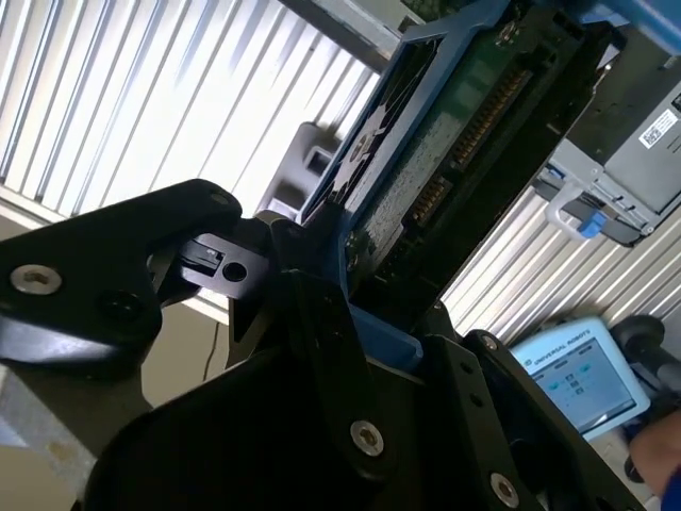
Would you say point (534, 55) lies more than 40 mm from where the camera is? yes
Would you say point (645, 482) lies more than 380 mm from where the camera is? yes
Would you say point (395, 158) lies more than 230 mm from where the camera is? no
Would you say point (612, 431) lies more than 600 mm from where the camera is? yes
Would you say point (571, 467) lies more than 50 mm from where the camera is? yes
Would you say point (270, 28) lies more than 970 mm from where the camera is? no
